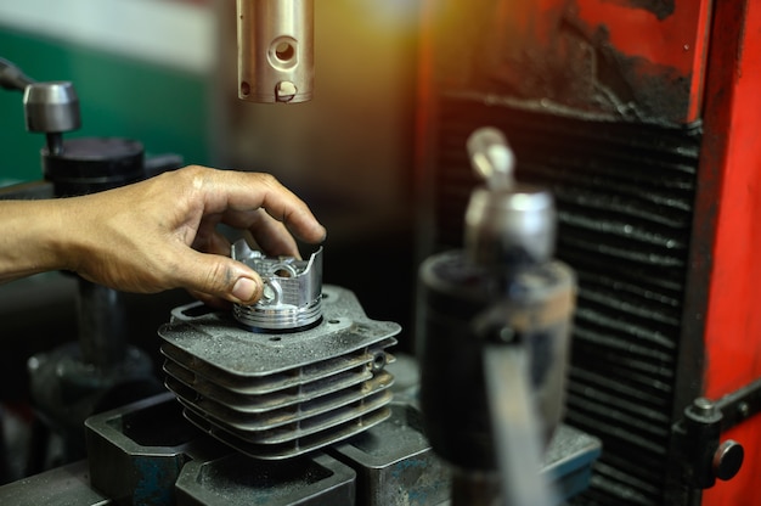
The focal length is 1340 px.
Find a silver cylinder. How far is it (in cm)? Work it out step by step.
Position in the image: (511, 228)
Edges: (466, 235), (556, 219)
Size in pixels = √((556 - 466)² + (235 - 219)²) = 91 px
True size ≈ 4.5 cm
Depth = focal length × true size / size in pixels = 1340 × 4.5 / 91 = 66.3 cm
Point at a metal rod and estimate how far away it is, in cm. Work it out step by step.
Position in the image: (101, 325)
Edges: (95, 284), (107, 367)
Size in pixels = √((107 - 95)² + (367 - 284)²) = 84 px
True size ≈ 6.5 cm
Depth = focal length × true size / size in pixels = 1340 × 6.5 / 84 = 103.7 cm
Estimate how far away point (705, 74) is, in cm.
99.2
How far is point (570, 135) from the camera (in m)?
1.10
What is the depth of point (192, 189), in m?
0.88
